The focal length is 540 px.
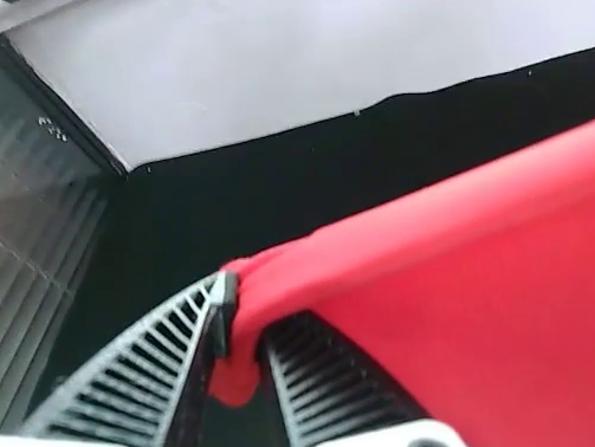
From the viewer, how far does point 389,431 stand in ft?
0.267

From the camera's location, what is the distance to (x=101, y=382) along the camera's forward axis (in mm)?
88

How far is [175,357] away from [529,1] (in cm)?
53.0

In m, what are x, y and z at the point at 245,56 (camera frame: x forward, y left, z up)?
(0.576, 0.056, 0.181)

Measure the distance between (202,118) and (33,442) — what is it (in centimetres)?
60.6

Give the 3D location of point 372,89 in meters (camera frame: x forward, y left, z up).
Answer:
(0.600, -0.083, 0.150)

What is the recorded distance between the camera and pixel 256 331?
11.6 cm

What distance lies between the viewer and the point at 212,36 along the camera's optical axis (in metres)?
0.560

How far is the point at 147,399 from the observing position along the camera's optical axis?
0.087 m

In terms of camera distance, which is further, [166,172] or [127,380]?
[166,172]

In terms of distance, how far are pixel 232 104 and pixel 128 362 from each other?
562mm

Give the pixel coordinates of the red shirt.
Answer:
[498,286]

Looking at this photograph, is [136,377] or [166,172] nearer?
[136,377]

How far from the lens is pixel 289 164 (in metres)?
0.620

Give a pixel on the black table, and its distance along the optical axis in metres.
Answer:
[321,192], 0.571 metres

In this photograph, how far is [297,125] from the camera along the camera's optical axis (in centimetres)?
64.8

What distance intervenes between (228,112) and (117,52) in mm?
141

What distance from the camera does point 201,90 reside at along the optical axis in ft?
2.026
